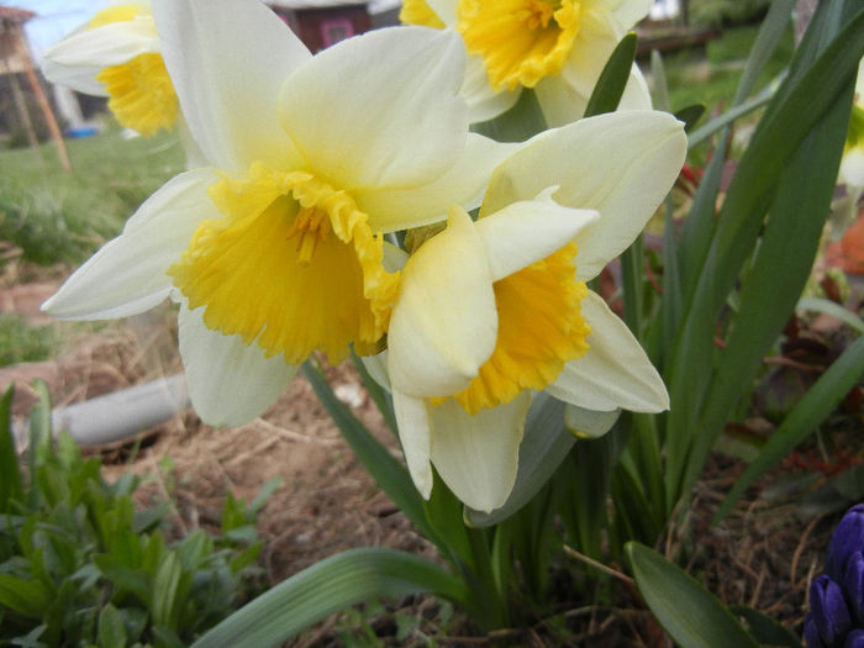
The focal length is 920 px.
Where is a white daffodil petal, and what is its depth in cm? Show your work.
Position in the image: (598, 177)
Edges: (484, 204), (684, 154)
Size in the image = sqrt((684 - 484)^2 + (204 - 154)^2) = 206 px
True size ≈ 4.5 cm
Distance = focal length * true size / size in the image = 920 * 4.5 / 206 = 20.1 cm
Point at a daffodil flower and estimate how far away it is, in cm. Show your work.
Position in the image: (527, 300)
Edges: (420, 489), (635, 111)
Size in the image = sqrt((635 - 420)^2 + (489 - 111)^2) = 435 px
True size ≈ 9.6 cm
Distance = focal length * true size / size in the image = 920 * 9.6 / 435 = 20.3 cm
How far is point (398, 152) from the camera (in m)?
0.20
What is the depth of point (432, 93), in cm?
19.0
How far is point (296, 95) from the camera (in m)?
0.20
